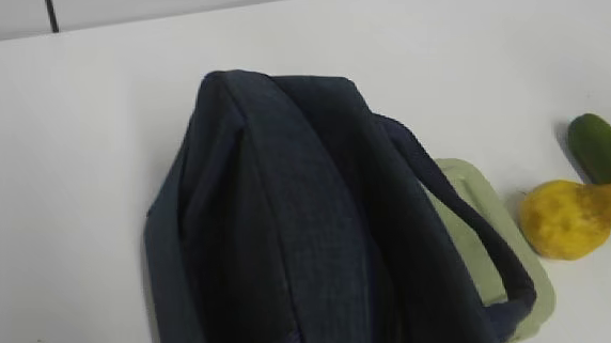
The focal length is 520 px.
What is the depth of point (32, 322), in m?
0.368
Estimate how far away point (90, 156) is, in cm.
43.3
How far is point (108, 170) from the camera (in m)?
0.431
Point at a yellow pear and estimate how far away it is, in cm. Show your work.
Pixel: (568, 217)
Edge pixels: (573, 182), (573, 259)
Size in pixels = 259 - 182 = 77 px
True size ~ 6.7 cm
Depth = focal length * true size / size in pixels = 520 * 6.7 / 77 = 45.2 cm
